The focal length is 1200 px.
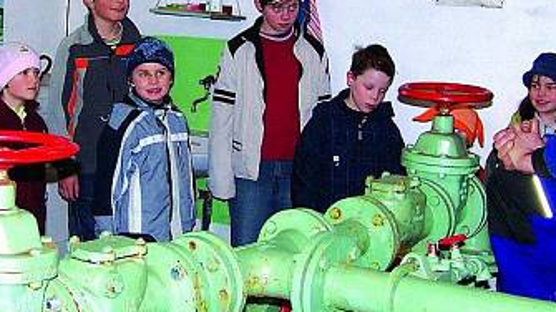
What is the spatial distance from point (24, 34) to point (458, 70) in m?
2.55

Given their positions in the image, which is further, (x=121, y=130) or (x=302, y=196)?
(x=302, y=196)

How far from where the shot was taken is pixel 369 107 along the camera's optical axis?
530cm

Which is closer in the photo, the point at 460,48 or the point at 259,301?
the point at 259,301

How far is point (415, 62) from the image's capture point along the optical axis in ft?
19.0

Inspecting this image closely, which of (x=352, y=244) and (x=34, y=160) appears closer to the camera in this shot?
(x=34, y=160)

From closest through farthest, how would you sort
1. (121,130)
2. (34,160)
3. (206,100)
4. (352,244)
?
(34,160)
(352,244)
(121,130)
(206,100)

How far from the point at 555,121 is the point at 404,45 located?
103 cm

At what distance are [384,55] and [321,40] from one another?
0.69 metres

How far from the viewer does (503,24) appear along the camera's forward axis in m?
5.54

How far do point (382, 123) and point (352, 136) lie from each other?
15 cm

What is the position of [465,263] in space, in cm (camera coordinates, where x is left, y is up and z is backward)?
(-36, -20, -233)

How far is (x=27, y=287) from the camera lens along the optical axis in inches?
58.5

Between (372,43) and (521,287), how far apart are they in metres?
3.34

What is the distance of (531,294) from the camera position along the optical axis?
2.62 metres

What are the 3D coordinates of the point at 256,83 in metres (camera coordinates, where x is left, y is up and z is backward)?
(0.10, 0.34, -5.61)

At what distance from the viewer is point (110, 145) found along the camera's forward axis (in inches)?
174

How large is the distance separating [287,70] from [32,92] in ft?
4.36

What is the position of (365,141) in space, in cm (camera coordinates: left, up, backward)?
(-39, 6, -529)

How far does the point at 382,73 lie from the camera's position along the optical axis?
5.26 m

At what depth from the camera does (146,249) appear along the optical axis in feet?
5.60

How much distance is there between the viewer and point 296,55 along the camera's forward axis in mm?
5682

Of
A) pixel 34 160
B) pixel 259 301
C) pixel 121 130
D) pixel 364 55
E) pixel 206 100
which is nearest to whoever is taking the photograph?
pixel 34 160
